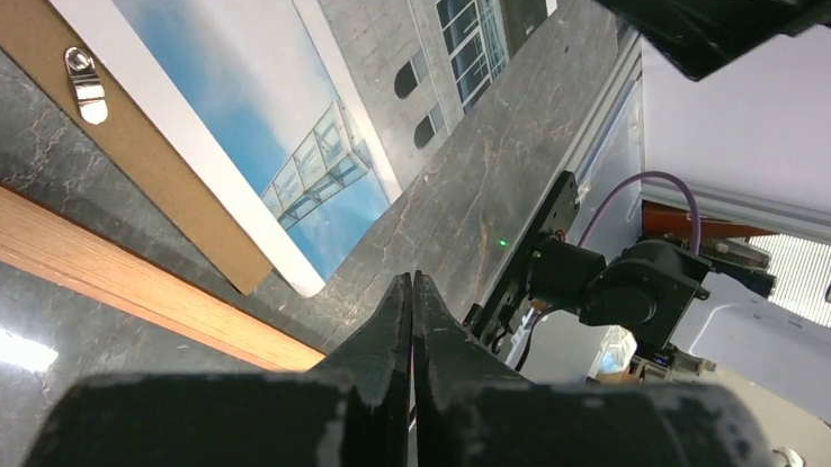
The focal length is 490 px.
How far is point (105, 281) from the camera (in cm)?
16.0
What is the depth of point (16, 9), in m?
0.14
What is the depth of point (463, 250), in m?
0.39
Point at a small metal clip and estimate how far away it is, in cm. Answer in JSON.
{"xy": [81, 66], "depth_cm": 15.2}
